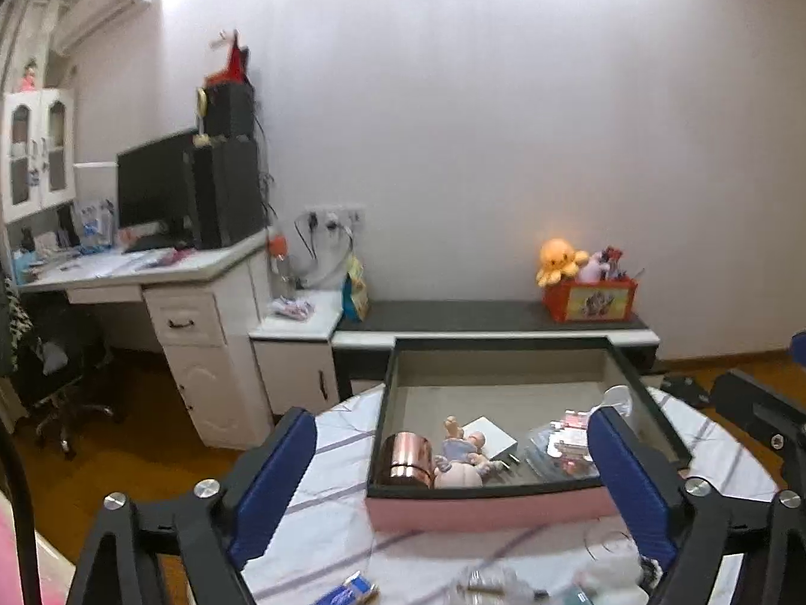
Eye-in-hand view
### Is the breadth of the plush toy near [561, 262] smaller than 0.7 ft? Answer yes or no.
Yes

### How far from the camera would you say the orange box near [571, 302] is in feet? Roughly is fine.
4

